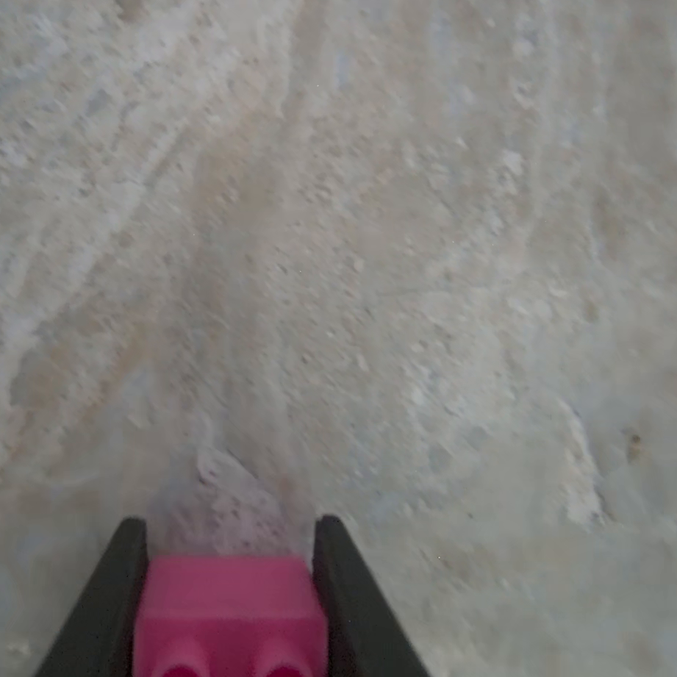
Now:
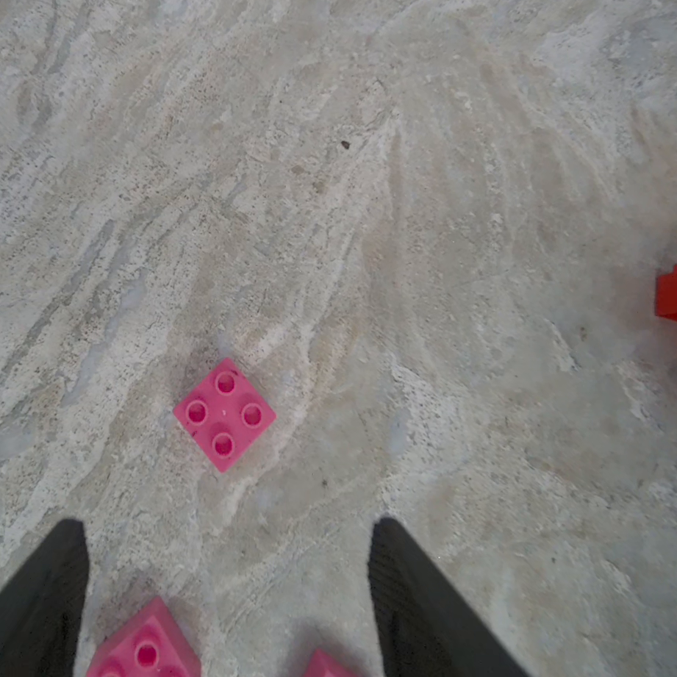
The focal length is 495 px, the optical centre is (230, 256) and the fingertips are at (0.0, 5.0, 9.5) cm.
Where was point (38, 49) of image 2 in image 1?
out of view
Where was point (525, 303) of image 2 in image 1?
[527, 361]
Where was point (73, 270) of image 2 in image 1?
out of view
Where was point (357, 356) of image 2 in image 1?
[126, 412]
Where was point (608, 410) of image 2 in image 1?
[645, 620]
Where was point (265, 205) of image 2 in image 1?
out of view
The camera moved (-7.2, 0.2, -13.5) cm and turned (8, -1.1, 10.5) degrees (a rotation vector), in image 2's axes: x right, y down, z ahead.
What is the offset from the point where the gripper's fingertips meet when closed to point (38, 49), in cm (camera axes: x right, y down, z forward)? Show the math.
Match in image 1: out of view, so can't triangulate
Depth by eye ~ 25.8 cm
Right of the camera ~ -10.0 cm
Down from the camera ~ -10.1 cm
Offset = (right, down, depth) - fingertips = (-10.0, -10.1, 25.8) - (0.0, 5.0, 9.5) = (-10.0, -15.1, 16.3) cm
If I closed now, would that point be between the fingertips? no
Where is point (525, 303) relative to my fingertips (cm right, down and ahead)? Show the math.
Match in image 1: (527, 361)
Lens distortion: small
Corrected for the turn = (527, 361) rotated by (-8, 1.1, -10.5) degrees = (571, 377)
Shift in y = 377 - 303 = 74 px
Pixels from centre = 377 - 256 = 121 px
Depth = (focal length * move down - pixels from centre * move ahead) / shift = (495 * 0.2 - 121 * (-13.5)) / 74 = (99 - (-1633.5)) / 74 = 1732.5 / 74 = 23.4 cm
Right of the camera = (x - centre x) * depth / focal length = (525 - 230) * 23.4 / 495 = 13.9 cm
Down from the camera = (y - centre y) * depth / focal length = (303 - 256) * 23.4 / 495 = 2.2 cm
Offset = (right, down, depth) - fingertips = (13.9, 2.2, 23.4) - (0.0, 5.0, 9.5) = (13.9, -2.8, 13.9) cm
If I closed now, would that point be between the fingertips? no
